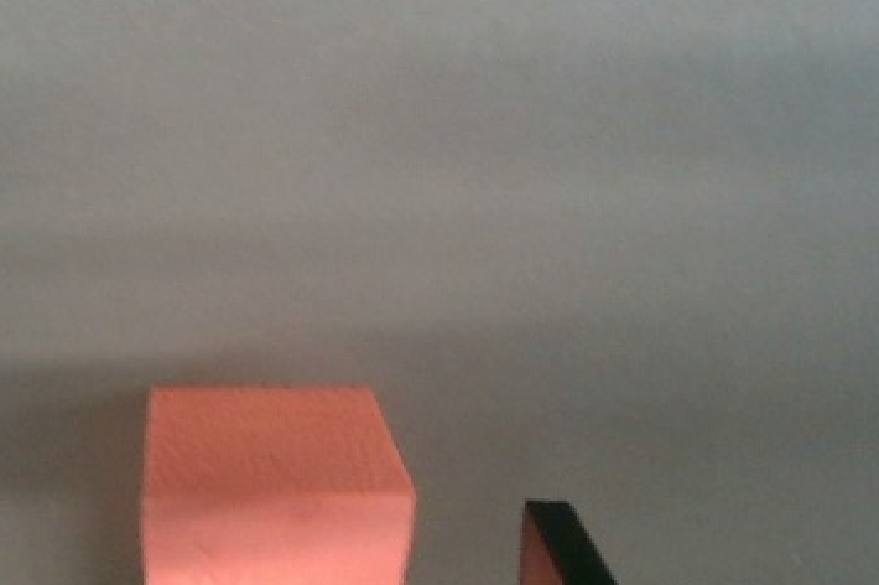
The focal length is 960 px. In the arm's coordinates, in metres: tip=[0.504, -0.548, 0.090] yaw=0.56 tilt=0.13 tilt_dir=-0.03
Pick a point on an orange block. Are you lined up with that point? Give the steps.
Orange block: pixel (271, 566)
Where the gripper would land: (222, 371)
Error right in the image ≈ 0.008 m
Error up in the image ≈ -0.024 m
Image right, in the arm's axes = (cos(yaw), sin(yaw)) = (cos(0.56), sin(0.56)) = (0.847, 0.531)
Image up, in the arm's axes = (-sin(yaw), cos(yaw)) = (-0.531, 0.847)
Move = error right × image right + error up × image up = 0.008 × (0.847, 0.531) + (-0.024) × (-0.531, 0.847) = (0.020, -0.016) m
Goal = tip + move = (0.504, -0.548) + (0.020, -0.016) = (0.524, -0.564) m
Distance to move = √(0.020² + (-0.016)²) = 0.026 m
Lined up (within 0.02 m)? 0.026 ≥ 0.02, so no
